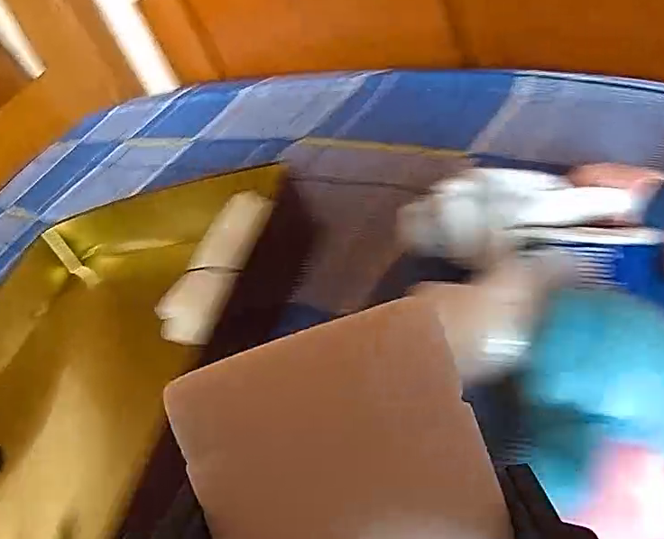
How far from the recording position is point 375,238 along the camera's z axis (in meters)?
0.335

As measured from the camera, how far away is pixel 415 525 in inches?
3.78

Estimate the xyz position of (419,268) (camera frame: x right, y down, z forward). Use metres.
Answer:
(0.048, -0.001, 0.302)

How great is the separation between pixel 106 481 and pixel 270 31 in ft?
1.763

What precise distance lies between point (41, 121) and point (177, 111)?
52.23 inches

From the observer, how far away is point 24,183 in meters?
0.793

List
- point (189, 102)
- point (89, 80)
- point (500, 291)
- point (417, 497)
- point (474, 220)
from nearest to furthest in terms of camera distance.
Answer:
point (417, 497)
point (500, 291)
point (474, 220)
point (189, 102)
point (89, 80)

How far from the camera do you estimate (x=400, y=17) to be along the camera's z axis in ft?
1.649

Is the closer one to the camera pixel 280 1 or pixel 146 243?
pixel 146 243

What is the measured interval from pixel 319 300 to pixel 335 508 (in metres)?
0.219

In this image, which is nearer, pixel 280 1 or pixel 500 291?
pixel 500 291

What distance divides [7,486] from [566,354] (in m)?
0.346

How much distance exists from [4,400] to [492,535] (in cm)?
40.8

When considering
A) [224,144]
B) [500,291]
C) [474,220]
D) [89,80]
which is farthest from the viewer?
[89,80]

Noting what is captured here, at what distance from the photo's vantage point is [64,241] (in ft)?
1.541

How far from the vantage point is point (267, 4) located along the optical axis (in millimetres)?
595

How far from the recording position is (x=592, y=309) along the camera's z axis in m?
0.160

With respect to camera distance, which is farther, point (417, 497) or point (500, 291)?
point (500, 291)

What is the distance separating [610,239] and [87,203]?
557 millimetres

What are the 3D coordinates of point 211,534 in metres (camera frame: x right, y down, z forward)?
(-0.024, 0.051, 0.098)

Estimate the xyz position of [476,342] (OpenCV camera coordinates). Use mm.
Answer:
(52, 26, 195)

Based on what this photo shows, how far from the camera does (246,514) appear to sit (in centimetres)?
9.8

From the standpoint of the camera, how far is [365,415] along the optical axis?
0.104 meters
